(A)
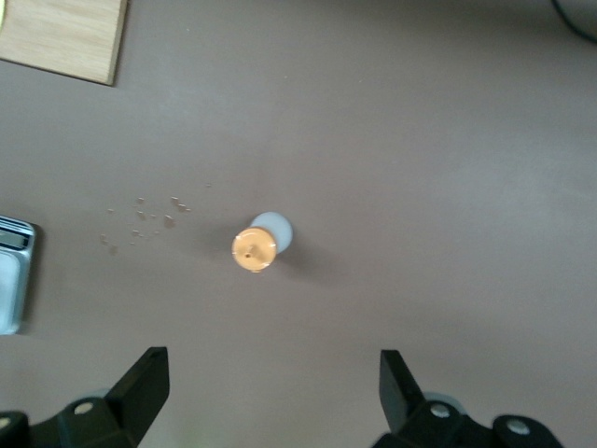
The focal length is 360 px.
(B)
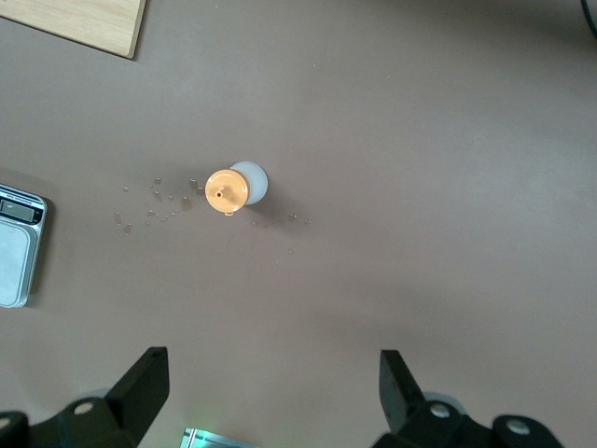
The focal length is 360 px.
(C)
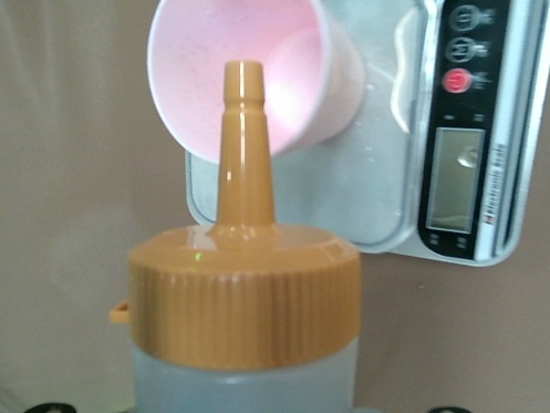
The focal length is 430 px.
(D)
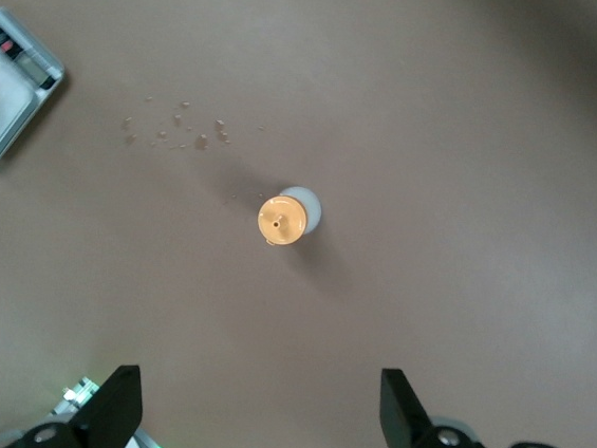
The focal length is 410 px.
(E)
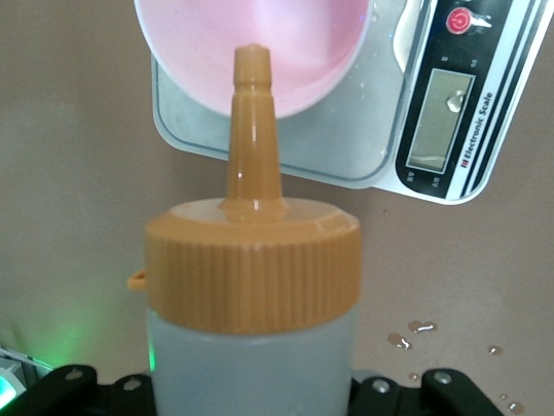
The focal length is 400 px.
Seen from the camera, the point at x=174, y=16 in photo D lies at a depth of fifty-nine centimetres.
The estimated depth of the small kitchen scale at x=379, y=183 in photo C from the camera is twenty-three centimetres.
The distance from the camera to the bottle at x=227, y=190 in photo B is forty-four centimetres.
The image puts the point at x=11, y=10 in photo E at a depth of twenty-nine centimetres.
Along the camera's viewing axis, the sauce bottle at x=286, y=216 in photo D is forty-four centimetres out.
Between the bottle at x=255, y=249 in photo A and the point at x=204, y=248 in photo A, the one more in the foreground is the bottle at x=255, y=249 in photo A.
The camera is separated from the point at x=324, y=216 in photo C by twenty-four centimetres.
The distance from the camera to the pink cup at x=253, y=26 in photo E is nineteen centimetres.
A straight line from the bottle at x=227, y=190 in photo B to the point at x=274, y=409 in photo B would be forty-six centimetres long.
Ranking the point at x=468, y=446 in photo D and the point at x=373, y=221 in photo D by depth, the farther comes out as the point at x=373, y=221 in photo D.
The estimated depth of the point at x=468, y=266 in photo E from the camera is twenty-six centimetres.
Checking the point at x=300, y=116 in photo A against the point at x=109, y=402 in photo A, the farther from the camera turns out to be the point at x=300, y=116 in photo A.
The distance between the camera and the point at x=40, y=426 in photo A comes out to ten centimetres.
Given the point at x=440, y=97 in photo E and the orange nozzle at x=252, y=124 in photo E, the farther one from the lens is the point at x=440, y=97 in photo E.
